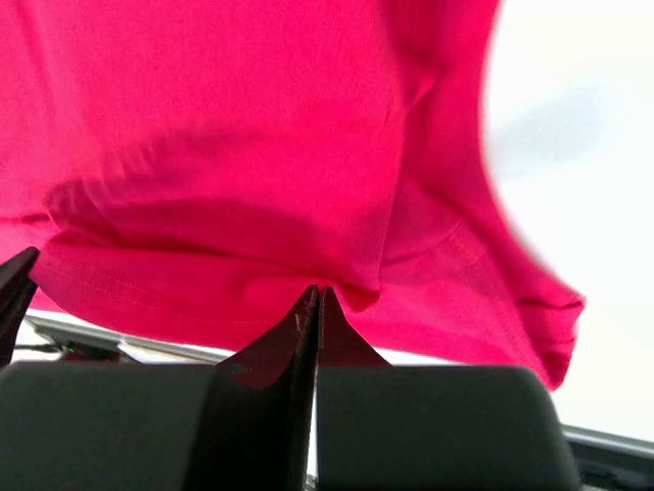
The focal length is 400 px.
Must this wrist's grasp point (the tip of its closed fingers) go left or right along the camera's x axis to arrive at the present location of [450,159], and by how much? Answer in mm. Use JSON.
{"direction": "right", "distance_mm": 40}

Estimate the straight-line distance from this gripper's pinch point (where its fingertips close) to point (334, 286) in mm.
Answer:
32

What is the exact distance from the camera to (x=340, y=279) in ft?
0.583

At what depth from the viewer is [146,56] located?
0.126m

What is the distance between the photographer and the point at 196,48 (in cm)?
11.7

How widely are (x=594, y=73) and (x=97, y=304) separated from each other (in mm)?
224

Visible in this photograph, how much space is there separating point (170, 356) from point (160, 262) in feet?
0.821

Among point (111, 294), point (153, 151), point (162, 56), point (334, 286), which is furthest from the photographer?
point (111, 294)

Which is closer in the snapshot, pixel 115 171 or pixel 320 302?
pixel 320 302

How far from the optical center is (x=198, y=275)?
0.644ft

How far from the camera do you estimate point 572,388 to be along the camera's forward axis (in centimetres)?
20.6

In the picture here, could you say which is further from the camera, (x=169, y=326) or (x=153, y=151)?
(x=169, y=326)

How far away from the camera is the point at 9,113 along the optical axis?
178 mm

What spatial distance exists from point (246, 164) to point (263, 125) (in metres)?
0.023

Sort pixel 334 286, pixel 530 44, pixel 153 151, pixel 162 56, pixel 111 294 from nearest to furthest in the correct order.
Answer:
pixel 530 44, pixel 162 56, pixel 153 151, pixel 334 286, pixel 111 294

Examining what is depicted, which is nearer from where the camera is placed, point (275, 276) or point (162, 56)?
point (162, 56)

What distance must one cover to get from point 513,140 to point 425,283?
6.6cm

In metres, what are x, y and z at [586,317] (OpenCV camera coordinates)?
(0.100, 0.030, 0.160)

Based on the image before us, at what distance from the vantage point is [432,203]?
5.20 inches

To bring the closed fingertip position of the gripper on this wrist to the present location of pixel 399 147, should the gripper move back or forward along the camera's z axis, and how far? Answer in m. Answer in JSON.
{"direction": "back", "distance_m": 0.030}

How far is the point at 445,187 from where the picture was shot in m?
0.129

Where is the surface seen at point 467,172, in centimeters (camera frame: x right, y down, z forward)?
(4.1, -2.2, 12.4)

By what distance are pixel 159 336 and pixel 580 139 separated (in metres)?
0.195

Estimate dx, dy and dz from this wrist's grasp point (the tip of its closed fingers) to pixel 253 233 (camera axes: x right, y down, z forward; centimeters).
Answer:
(-3.1, -2.3, 3.0)

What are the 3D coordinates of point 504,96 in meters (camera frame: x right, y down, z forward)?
(0.044, -0.038, 0.104)

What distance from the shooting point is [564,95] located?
9.9 centimetres
